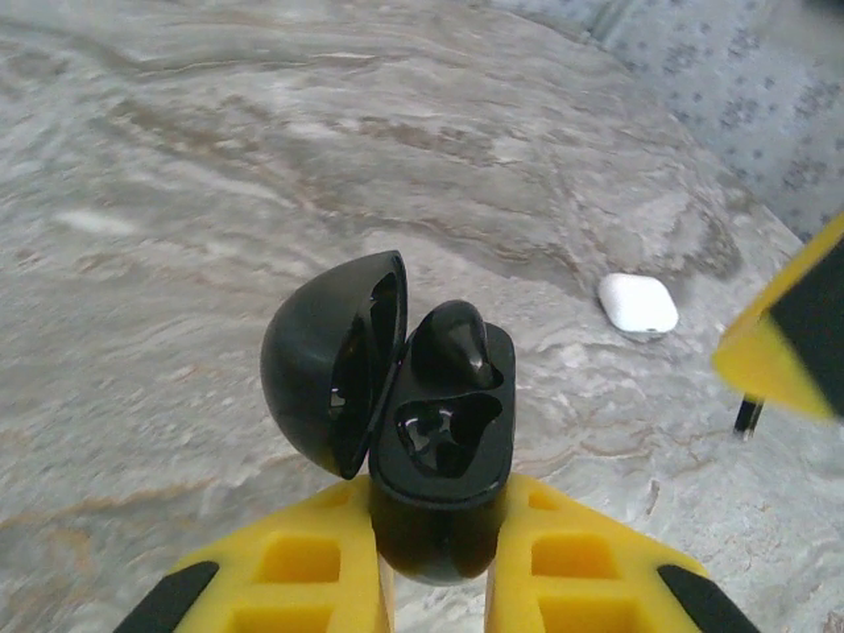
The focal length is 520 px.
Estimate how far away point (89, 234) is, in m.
0.241
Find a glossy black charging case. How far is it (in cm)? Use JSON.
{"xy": [423, 402], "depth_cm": 7.7}
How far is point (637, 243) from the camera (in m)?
0.440
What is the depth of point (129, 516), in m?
0.185
